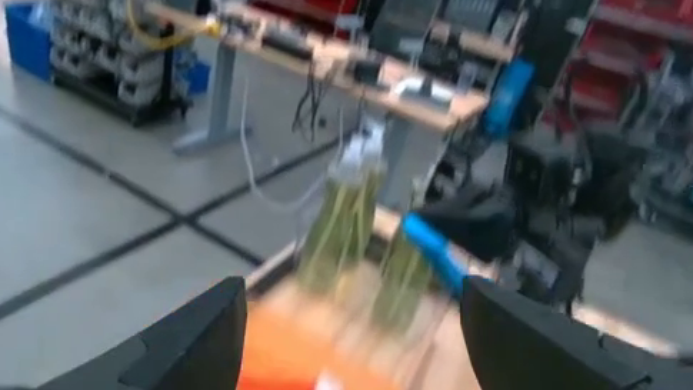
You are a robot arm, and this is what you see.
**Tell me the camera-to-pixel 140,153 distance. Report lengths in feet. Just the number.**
8.8

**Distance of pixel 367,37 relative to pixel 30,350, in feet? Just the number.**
10.8

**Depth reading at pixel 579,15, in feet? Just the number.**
13.4

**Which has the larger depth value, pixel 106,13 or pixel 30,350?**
pixel 106,13

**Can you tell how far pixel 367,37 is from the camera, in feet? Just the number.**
12.8

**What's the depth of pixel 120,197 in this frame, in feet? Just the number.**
7.4

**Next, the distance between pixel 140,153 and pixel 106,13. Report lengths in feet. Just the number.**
2.9

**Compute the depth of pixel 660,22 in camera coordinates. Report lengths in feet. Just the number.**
12.7

